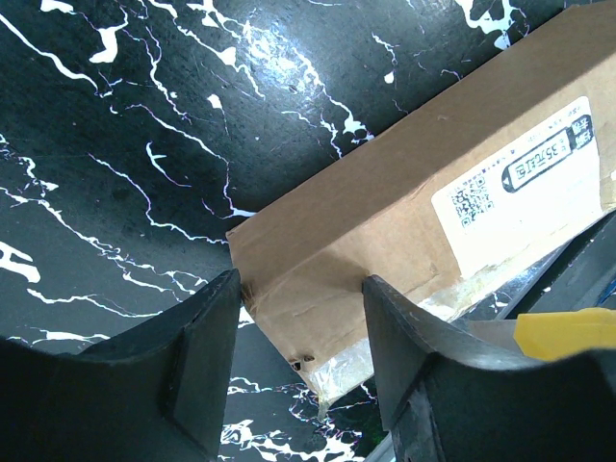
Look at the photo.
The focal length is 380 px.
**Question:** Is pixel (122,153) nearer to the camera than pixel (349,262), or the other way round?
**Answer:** pixel (349,262)

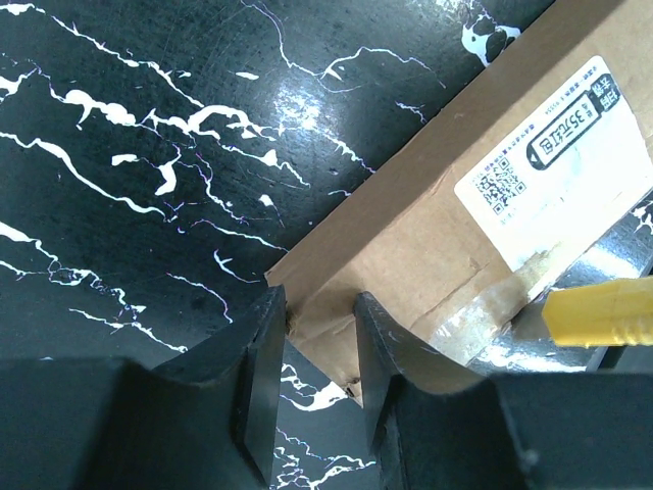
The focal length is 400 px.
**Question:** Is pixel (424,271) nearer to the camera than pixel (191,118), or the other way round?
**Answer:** pixel (424,271)

